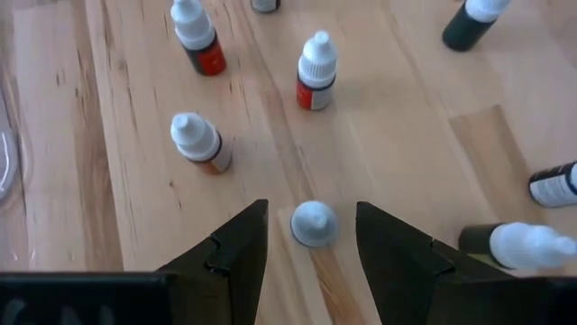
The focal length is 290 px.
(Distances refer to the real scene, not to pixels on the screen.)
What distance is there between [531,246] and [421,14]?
0.461ft

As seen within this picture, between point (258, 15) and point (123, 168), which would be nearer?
point (123, 168)

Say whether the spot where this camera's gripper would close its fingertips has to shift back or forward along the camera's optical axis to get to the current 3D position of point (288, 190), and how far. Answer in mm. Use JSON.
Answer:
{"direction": "forward", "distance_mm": 39}

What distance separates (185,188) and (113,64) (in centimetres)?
9.0

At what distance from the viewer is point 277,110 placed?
16.0cm

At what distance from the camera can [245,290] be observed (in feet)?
0.23

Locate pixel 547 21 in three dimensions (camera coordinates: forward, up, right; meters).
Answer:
(0.173, 0.086, 0.153)

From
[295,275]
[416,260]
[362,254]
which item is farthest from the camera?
[295,275]

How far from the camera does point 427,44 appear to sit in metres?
0.17

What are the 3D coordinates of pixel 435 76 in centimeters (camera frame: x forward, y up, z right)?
(16.3, 5.0, 8.2)

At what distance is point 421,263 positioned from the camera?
65mm

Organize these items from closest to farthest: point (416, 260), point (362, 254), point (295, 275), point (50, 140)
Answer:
point (416, 260)
point (362, 254)
point (295, 275)
point (50, 140)

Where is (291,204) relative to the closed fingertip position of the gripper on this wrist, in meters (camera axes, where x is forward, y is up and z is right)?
(0.037, -0.001, -0.010)

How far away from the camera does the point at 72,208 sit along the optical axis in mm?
148

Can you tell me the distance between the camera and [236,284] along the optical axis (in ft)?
0.20

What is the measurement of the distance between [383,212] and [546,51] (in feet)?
0.52

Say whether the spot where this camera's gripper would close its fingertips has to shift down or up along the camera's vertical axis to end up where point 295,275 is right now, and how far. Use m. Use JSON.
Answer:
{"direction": "down", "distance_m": 0.033}

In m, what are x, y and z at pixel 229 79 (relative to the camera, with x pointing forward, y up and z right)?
(0.166, 0.049, -0.035)

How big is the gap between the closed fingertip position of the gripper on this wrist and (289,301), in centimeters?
5.1

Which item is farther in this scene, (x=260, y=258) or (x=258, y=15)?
(x=258, y=15)

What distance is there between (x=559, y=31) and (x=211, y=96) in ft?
0.68

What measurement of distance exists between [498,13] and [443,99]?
46 mm

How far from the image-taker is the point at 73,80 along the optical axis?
168 millimetres

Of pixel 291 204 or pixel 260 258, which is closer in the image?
pixel 260 258

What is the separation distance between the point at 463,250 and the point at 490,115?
75 mm

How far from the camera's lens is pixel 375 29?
0.567 feet

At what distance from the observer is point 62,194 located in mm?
150
